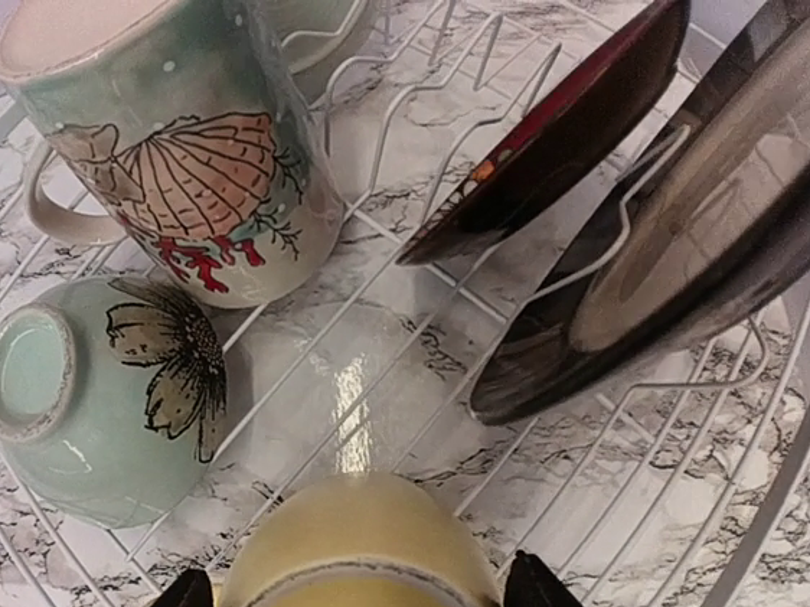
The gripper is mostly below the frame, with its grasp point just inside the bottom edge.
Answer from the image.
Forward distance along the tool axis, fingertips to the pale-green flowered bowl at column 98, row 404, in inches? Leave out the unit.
2.9

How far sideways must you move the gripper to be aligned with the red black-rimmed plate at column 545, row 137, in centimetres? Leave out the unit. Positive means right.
4.7

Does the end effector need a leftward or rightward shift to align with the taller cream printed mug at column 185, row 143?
left

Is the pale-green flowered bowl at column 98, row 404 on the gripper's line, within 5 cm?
No

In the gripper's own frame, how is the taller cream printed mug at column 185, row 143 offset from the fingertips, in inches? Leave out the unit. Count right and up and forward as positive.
(-1.7, 3.2, 2.8)

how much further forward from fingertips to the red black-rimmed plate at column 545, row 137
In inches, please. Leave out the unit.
2.2

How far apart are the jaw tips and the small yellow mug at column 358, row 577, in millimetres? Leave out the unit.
16

